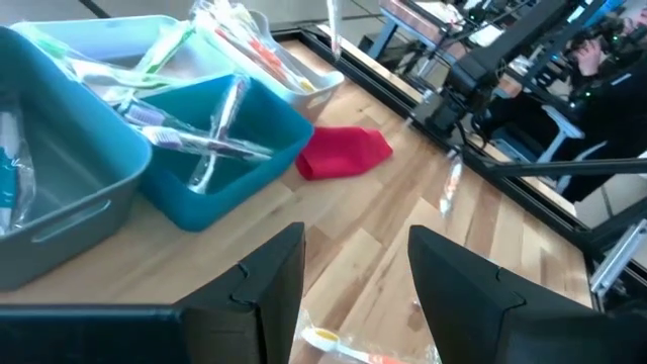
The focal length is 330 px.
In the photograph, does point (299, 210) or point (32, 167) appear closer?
point (32, 167)

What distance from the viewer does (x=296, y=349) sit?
0.276 meters

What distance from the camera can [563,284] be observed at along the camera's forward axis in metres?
0.520

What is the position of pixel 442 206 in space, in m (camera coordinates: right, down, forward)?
(0.186, 0.035, 0.521)

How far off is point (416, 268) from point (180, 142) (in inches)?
9.59

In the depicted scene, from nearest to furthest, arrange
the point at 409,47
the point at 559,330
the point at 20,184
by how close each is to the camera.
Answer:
the point at 559,330 < the point at 20,184 < the point at 409,47

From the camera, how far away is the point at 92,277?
0.248 meters

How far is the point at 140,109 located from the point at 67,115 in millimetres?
63

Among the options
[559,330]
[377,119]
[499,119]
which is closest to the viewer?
[559,330]

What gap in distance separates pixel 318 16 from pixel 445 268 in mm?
4193

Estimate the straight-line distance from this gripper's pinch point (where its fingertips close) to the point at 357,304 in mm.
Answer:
246

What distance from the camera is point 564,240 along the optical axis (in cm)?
62.6

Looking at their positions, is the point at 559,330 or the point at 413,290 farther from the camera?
the point at 413,290

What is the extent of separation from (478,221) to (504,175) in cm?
16.6

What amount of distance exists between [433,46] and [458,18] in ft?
0.955

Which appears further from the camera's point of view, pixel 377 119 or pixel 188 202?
pixel 377 119

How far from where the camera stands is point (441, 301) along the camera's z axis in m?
0.081

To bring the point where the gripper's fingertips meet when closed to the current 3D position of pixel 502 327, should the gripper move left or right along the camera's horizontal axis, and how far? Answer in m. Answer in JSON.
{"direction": "right", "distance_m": 0.021}

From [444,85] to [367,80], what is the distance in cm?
15.8

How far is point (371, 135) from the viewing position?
0.518 metres

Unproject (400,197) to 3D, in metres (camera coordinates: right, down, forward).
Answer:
(0.112, 0.019, 0.488)

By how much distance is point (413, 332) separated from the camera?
337 mm

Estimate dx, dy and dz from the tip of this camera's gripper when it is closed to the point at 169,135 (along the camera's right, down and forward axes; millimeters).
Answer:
(-138, -59, 157)

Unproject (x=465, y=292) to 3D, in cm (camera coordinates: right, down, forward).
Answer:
(3.0, 2.3, 7.0)

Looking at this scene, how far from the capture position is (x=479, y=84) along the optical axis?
0.581 m

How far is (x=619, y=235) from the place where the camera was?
576mm

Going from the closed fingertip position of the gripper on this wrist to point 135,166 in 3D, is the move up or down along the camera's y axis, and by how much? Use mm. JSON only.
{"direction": "up", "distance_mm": 34}
